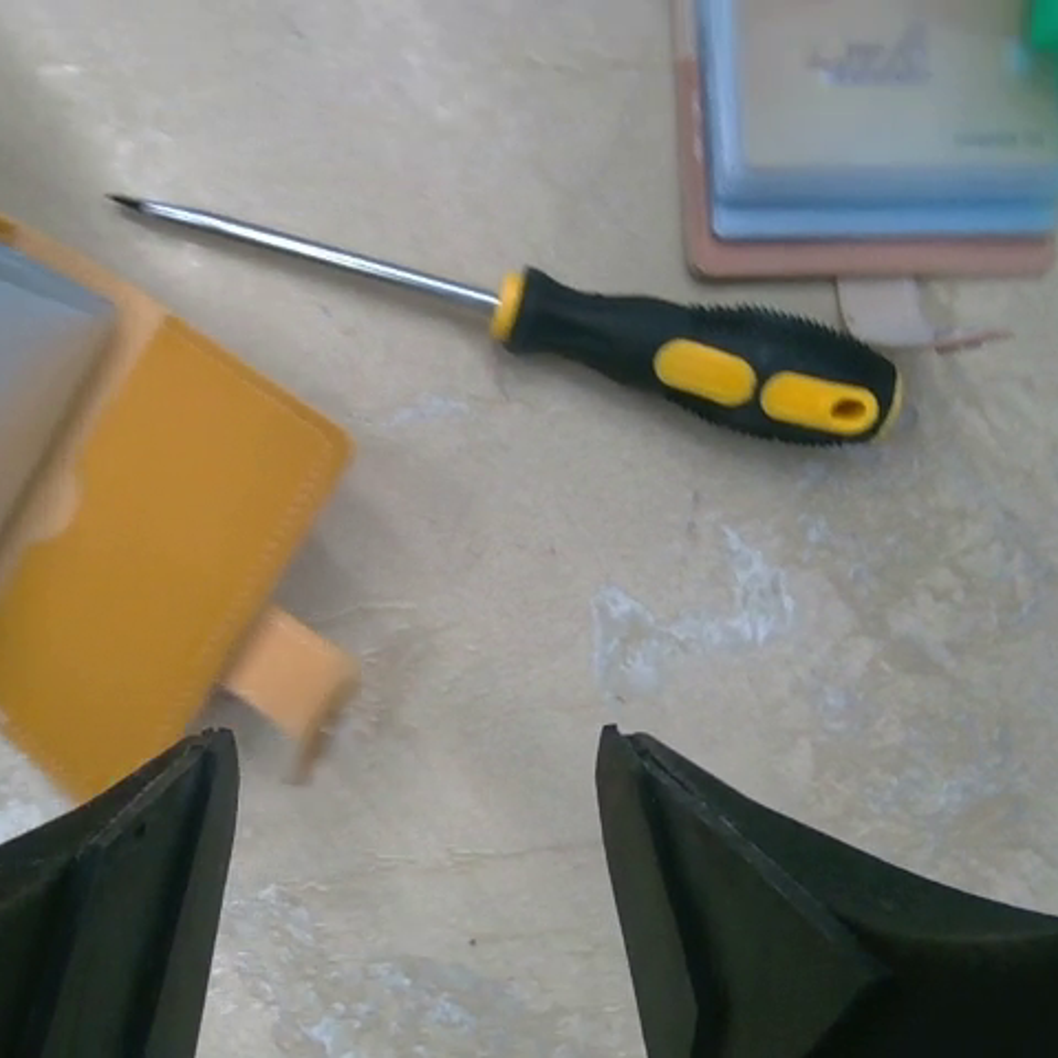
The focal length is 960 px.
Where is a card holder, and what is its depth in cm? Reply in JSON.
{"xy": [113, 616], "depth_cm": 21.1}
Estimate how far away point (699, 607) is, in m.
0.256
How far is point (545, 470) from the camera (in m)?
0.252
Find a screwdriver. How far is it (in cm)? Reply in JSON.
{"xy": [768, 373], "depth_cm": 22.7}
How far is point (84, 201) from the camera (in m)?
0.241
